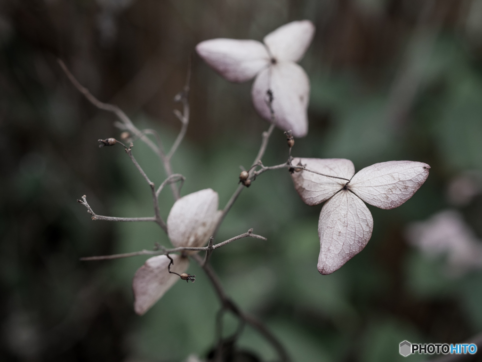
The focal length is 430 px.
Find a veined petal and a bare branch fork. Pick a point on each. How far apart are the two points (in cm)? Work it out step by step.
Veined petal: pixel (342, 230), depth ≈ 9.0 cm
Bare branch fork: pixel (175, 249), depth ≈ 9.2 cm
Difference in the image plane ≈ 3.6 cm
Depth difference = 9.2 - 9.0 = 0.2 cm
Total distance = sqrt(difference in the image plane^2 + depth difference^2) = sqrt(3.6^2 + 0.2^2) = 3.6 cm
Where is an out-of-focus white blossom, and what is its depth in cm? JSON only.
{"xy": [269, 71], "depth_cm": 11.8}
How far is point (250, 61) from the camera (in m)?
0.116
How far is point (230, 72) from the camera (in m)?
0.116
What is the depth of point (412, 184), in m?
0.089
